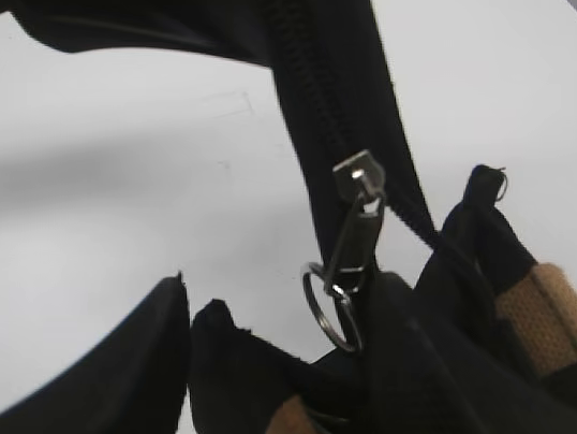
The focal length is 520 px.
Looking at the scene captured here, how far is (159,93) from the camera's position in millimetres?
464

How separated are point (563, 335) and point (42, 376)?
305mm

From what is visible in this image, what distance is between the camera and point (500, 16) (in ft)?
1.63

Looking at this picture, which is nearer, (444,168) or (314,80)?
(314,80)

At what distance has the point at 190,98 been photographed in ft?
1.50

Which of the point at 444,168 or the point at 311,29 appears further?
the point at 444,168

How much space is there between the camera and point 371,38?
8.6 centimetres

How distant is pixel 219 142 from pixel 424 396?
36.4 cm

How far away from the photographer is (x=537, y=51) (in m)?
0.47

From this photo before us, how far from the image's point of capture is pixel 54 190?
1.348ft

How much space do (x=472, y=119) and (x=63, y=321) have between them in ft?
1.11

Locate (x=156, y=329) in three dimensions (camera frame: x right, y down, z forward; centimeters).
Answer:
(-2.3, 2.0, 9.3)

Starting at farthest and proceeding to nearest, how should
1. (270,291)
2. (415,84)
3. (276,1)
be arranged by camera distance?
(415,84), (270,291), (276,1)

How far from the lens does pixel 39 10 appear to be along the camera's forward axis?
110 millimetres

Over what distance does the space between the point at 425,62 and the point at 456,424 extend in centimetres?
44.1

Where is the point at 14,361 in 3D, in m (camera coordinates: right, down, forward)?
(-0.174, 0.091, 0.337)

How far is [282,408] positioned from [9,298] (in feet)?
1.03

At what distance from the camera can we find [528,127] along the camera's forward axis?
419 mm

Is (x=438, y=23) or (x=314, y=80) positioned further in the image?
(x=438, y=23)

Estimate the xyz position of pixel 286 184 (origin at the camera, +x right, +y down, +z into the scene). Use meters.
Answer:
(-0.001, -0.025, 0.401)

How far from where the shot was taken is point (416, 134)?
42.1 cm

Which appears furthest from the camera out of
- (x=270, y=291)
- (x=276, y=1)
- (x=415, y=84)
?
(x=415, y=84)
